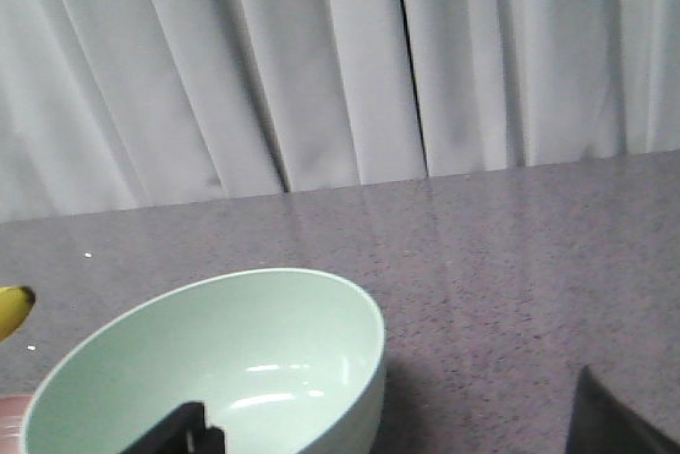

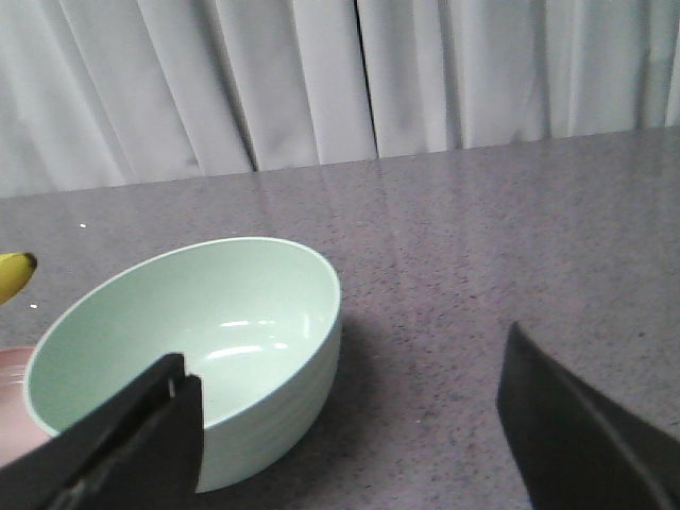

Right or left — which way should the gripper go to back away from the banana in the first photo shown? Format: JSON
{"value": "right"}
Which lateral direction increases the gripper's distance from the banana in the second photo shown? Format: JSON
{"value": "right"}
